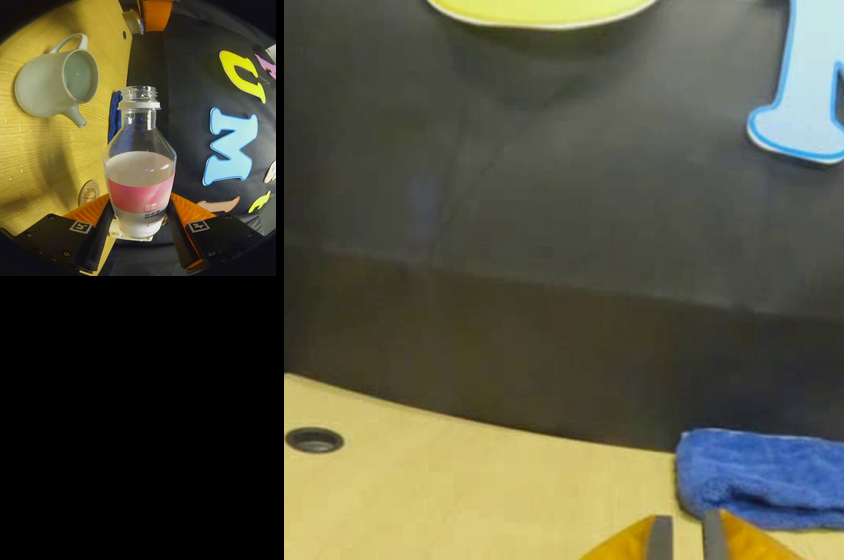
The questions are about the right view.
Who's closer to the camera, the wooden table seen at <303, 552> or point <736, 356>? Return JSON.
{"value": "wooden table seen at <303, 552>"}
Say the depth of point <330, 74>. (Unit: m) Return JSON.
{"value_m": 0.555}
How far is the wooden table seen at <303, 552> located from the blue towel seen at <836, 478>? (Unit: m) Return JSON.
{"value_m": 0.457}
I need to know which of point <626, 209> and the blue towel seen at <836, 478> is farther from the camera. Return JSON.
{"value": "point <626, 209>"}
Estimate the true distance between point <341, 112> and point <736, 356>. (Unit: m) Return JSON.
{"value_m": 0.576}
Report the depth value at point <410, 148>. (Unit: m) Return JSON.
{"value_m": 0.546}
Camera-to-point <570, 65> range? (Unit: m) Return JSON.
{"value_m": 0.525}
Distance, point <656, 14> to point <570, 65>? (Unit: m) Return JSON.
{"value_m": 0.126}
